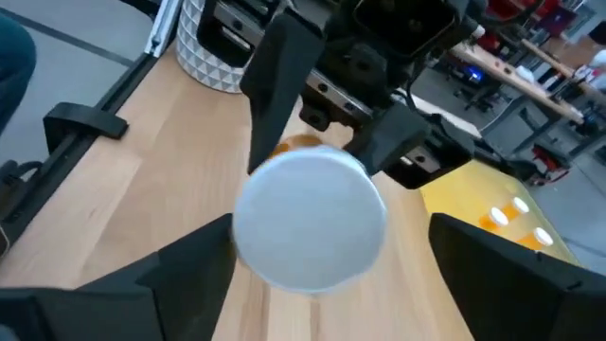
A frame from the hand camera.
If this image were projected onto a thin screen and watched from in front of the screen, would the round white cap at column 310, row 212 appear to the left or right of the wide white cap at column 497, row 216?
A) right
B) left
B
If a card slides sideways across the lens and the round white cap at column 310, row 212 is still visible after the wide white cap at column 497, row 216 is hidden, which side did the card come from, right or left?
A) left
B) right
B
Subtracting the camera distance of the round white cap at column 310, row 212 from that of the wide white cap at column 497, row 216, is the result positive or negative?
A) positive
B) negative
A
